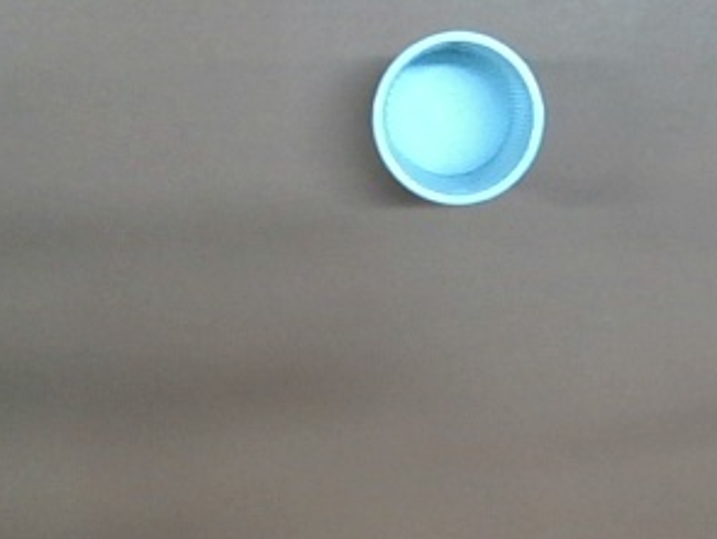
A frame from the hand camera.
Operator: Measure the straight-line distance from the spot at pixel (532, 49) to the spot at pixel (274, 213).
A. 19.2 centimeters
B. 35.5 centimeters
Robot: A. 19.2 centimeters
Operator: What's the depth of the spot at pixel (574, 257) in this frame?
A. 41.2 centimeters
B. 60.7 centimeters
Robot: B. 60.7 centimeters
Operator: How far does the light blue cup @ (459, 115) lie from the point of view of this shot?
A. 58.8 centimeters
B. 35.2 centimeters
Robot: A. 58.8 centimeters
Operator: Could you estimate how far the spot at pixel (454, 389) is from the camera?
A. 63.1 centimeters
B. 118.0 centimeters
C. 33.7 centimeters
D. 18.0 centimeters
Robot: A. 63.1 centimeters
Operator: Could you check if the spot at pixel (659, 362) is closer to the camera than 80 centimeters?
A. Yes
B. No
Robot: A. Yes
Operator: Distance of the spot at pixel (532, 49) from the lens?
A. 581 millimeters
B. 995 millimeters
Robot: A. 581 millimeters
